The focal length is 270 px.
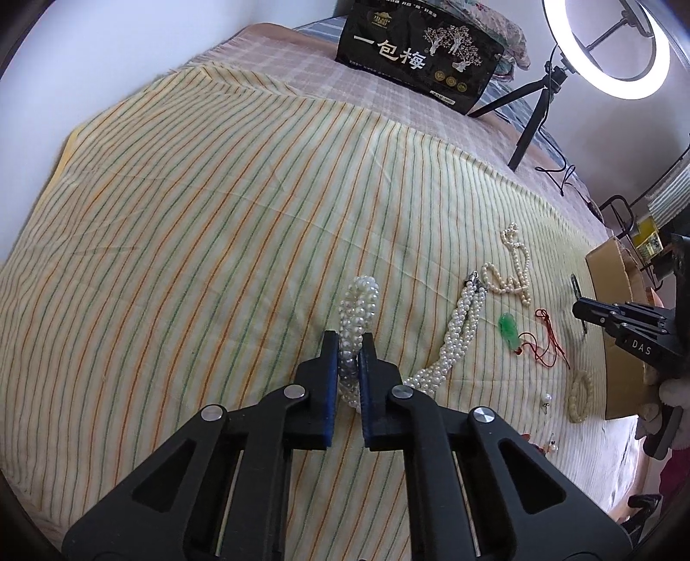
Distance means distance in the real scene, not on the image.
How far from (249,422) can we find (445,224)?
0.189m

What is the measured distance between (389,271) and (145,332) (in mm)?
141

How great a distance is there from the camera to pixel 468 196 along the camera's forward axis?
8.87 inches

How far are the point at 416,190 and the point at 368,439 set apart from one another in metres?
0.185

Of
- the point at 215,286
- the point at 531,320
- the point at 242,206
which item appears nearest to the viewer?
the point at 215,286

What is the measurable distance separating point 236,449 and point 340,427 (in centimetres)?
6.5

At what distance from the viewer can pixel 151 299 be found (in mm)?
108

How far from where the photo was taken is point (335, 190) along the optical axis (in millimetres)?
174

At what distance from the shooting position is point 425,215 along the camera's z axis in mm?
192

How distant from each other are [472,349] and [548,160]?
0.556 metres

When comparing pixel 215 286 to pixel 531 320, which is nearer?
pixel 215 286

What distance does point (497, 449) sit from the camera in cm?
4.8

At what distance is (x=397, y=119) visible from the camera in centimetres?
25.5

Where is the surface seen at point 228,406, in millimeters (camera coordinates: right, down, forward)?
(-54, 61, 102)

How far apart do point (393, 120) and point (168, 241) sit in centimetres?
24.6

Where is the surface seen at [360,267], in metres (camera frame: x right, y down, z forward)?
(0.008, -0.003, 0.154)

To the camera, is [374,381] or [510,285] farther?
[510,285]

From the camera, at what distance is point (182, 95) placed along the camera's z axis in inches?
6.82

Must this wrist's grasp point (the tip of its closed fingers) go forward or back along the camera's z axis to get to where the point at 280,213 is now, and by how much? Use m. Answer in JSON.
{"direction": "forward", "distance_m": 0.022}

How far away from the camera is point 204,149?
0.155 metres

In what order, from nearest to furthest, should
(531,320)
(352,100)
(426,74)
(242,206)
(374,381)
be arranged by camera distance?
(374,381) < (242,206) < (531,320) < (352,100) < (426,74)

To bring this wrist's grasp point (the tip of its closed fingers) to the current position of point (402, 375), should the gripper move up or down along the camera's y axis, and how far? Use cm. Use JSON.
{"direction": "down", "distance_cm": 2.2}

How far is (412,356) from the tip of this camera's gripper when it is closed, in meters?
0.041

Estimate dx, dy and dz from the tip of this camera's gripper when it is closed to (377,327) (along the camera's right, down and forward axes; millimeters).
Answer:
(17, -5, 11)

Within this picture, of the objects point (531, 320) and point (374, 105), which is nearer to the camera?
point (531, 320)

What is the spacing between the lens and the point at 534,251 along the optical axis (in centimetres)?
22.8

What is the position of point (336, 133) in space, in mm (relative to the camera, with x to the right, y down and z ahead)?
(-8, -117, 203)
